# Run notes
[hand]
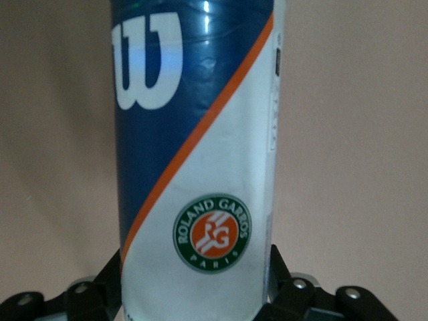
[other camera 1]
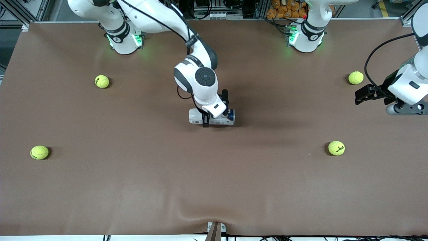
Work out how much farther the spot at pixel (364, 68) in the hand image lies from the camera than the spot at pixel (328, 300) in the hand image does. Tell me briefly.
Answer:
100 millimeters farther.
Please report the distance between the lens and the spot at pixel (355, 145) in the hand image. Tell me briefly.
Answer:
I'd estimate 218 millimeters.
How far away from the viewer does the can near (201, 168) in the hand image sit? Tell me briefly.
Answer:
Close to 91 millimeters.
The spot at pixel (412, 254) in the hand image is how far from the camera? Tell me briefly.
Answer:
236 millimeters from the camera.
